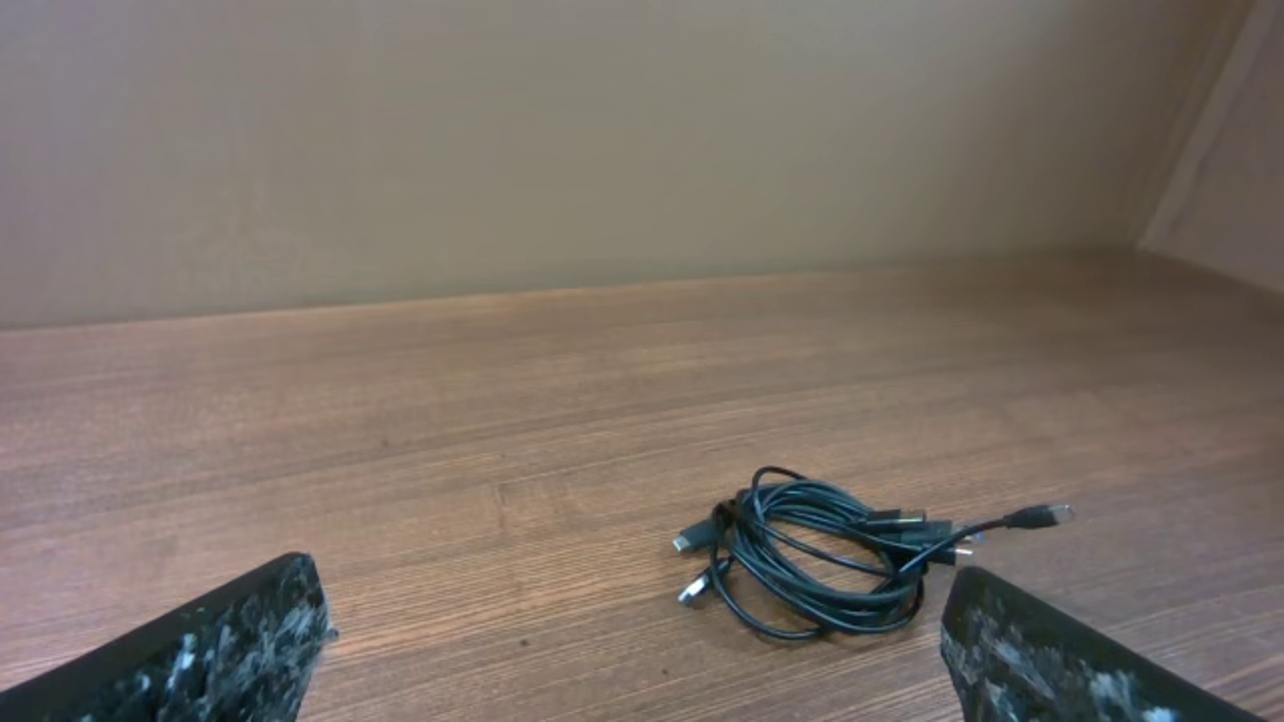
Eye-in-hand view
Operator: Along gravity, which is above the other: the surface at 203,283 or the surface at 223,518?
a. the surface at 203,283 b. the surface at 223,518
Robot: a. the surface at 203,283
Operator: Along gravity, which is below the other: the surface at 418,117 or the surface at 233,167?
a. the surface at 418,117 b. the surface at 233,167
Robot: b. the surface at 233,167
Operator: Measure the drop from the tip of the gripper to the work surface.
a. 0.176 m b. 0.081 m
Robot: a. 0.176 m
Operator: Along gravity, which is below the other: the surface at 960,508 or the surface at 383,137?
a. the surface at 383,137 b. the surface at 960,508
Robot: b. the surface at 960,508
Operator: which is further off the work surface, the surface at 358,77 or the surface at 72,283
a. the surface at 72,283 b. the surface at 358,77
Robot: b. the surface at 358,77
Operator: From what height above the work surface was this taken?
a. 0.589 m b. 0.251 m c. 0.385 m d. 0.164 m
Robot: b. 0.251 m
